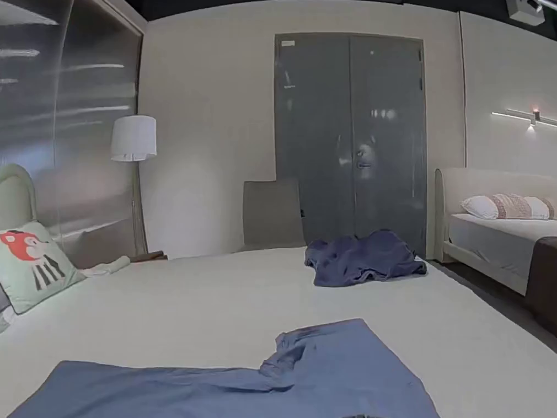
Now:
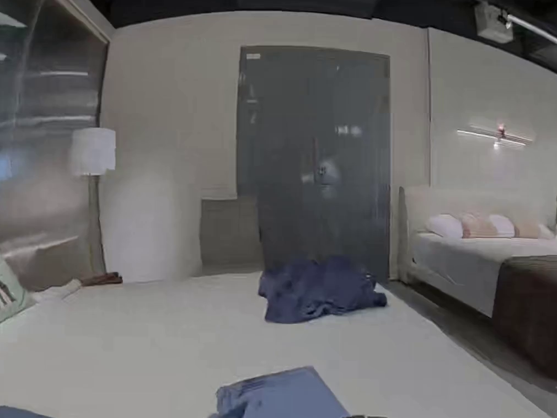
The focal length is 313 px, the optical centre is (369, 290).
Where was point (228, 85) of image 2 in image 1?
[264, 72]
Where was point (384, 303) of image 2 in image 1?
[424, 272]
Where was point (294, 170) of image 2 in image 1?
[332, 153]
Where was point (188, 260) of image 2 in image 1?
[231, 239]
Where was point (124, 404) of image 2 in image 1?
[188, 352]
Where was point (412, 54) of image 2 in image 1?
[445, 38]
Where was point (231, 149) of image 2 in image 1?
[270, 134]
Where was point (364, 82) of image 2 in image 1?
[398, 66]
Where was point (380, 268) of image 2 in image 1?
[418, 246]
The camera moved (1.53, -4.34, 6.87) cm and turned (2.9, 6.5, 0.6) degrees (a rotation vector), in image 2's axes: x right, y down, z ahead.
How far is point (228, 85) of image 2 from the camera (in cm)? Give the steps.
Same point in image 1: (264, 72)
Lens distortion: too large to triangulate
Estimated depth: about 225.6 cm
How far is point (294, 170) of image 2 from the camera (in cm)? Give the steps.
Same point in image 1: (332, 153)
Lens distortion: too large to triangulate
Estimated depth: about 267.2 cm
